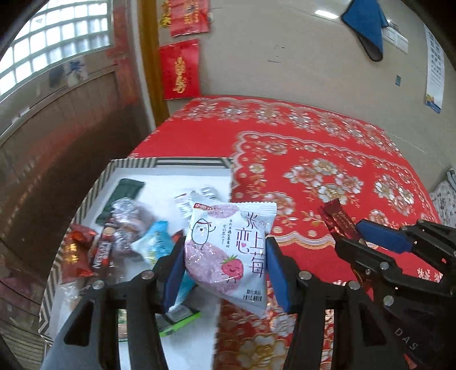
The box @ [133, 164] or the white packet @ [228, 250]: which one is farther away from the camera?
The box.

